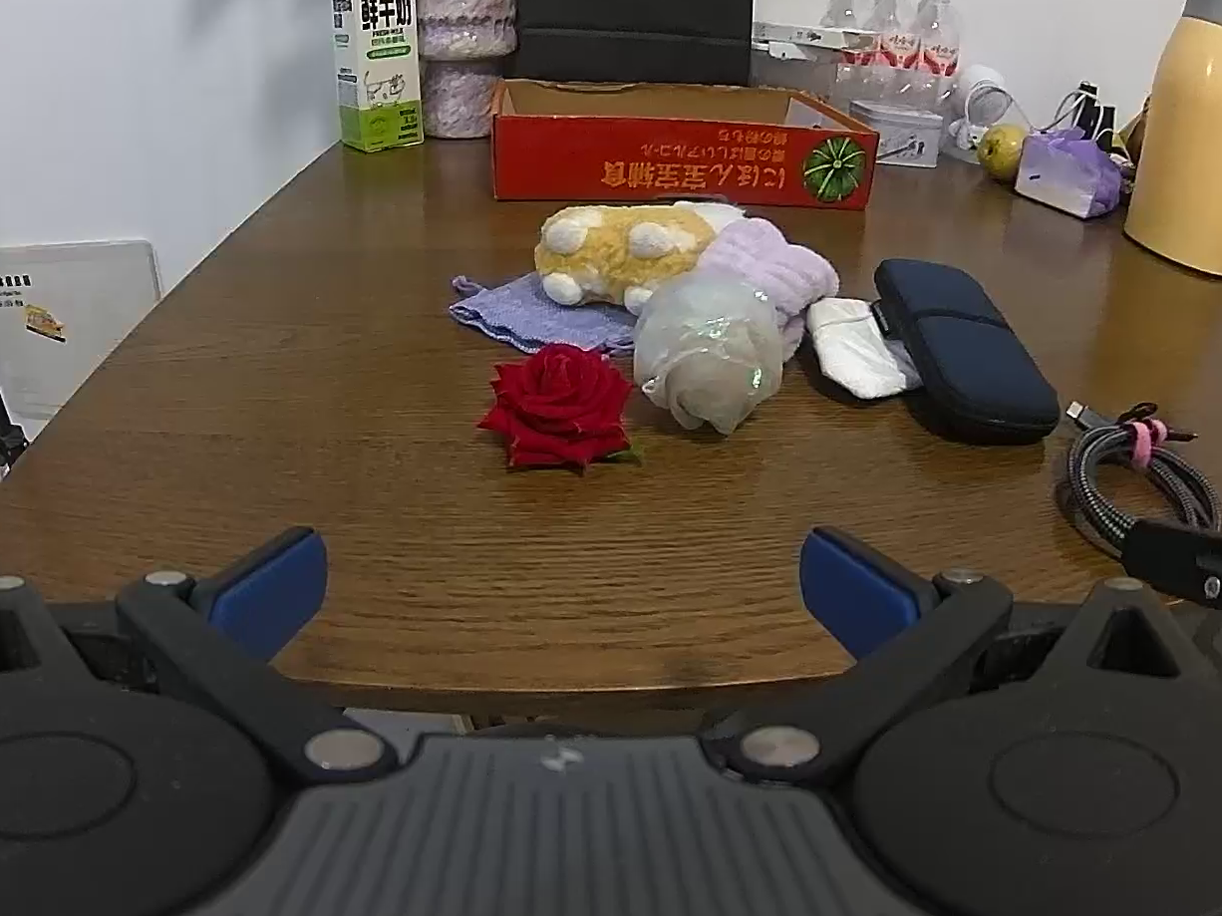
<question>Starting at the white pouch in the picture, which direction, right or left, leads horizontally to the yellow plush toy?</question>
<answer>left</answer>
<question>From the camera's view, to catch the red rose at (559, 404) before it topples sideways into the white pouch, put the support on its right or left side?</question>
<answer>right</answer>
